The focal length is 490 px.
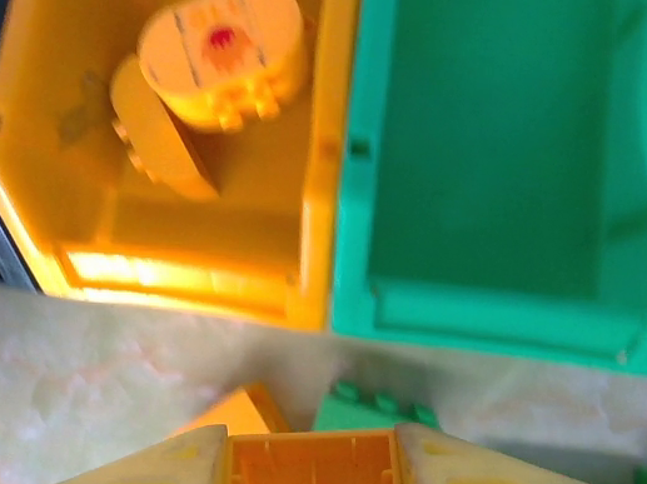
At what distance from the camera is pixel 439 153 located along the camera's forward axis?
224 mm

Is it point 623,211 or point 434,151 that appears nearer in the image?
point 623,211

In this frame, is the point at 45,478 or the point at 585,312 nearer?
the point at 585,312

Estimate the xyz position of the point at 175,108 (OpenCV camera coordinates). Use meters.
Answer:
(-0.058, -0.053, 0.191)

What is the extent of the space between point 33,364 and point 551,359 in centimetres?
23.0

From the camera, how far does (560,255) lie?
214mm

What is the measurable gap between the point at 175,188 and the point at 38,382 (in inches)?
4.65

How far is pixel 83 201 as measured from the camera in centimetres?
20.5

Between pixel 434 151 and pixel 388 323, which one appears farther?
pixel 434 151

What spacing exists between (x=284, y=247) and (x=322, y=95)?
8.6cm

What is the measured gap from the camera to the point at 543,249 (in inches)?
8.45

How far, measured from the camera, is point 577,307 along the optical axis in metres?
0.171

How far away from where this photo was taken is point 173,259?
18.3 cm

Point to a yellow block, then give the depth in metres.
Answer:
(155, 139), 0.202 metres

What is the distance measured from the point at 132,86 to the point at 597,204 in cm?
20.7

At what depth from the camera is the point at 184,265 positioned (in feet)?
0.597

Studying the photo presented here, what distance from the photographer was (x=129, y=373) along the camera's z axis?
0.223 metres

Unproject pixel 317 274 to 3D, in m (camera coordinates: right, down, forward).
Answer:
(-0.002, 0.011, 0.168)
